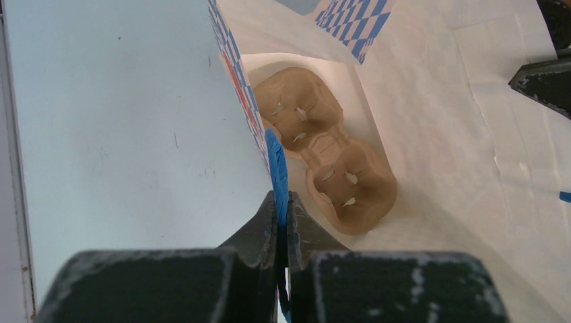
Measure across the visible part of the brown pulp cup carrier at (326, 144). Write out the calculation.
Actual span ≈ 20.4 cm
Opposite edges: (278, 72), (378, 221)
Span in pixels = sqrt((378 - 278)^2 + (221 - 72)^2) = 179 px
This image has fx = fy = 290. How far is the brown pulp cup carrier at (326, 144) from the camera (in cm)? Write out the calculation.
Depth = focal length * actual span / span in pixels = 290 * 20.4 / 179 = 33.1 cm
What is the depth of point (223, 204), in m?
0.459
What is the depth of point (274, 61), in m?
0.332
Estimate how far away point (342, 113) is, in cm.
33.1
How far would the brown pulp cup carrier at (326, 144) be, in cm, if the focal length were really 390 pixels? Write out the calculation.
Depth = focal length * actual span / span in pixels = 390 * 20.4 / 179 = 44.4 cm
